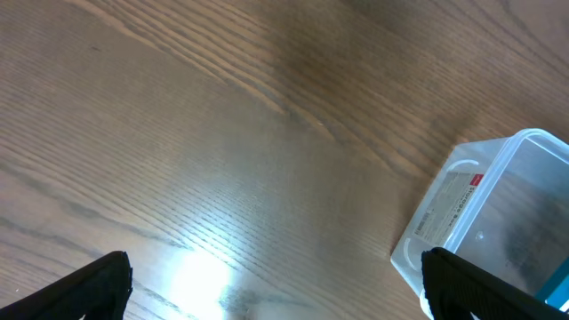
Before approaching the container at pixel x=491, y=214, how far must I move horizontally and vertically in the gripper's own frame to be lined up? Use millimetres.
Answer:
246 right and 138 down
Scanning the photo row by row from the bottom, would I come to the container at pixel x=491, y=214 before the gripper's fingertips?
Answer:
no
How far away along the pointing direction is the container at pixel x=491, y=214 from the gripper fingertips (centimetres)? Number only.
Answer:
21.0
